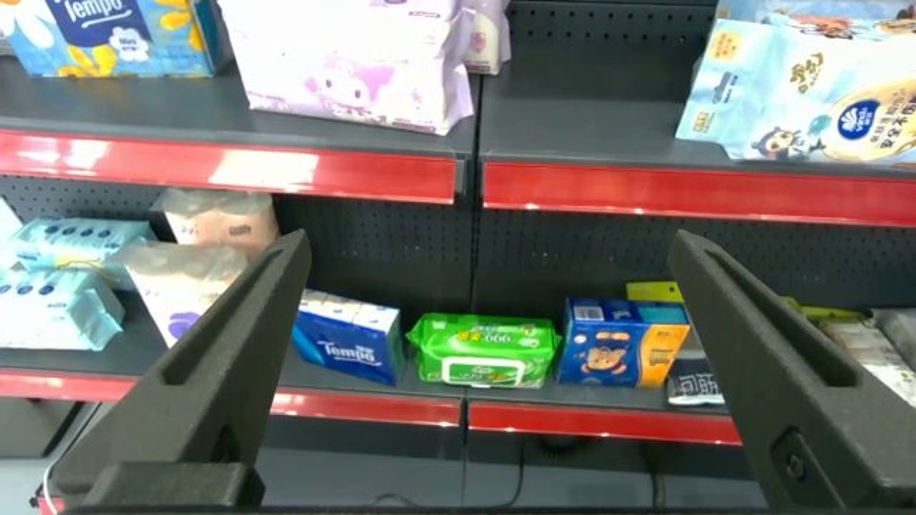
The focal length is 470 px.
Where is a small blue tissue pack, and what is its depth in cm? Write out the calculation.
Location: (62, 309)
Edge pixels: (62, 271), (62, 348)
Span in pixels = 348 − 271 = 77 px
Physical span ≈ 11.2 cm
Depth = focal length × physical span ÷ span in pixels = 470 × 11.2 ÷ 77 = 68.4 cm
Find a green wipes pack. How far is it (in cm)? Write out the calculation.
Location: (481, 351)
Edge pixels: (417, 347), (553, 355)
Span in pixels = √((553 − 417)² + (355 − 347)²) = 136 px
Physical span ≈ 18.0 cm
Depth = focal length × physical span ÷ span in pixels = 470 × 18.0 ÷ 136 = 62.2 cm
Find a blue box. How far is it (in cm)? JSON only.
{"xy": [345, 329], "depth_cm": 59.2}
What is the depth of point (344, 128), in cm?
42.5
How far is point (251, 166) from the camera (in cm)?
40.3
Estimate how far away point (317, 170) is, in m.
0.403
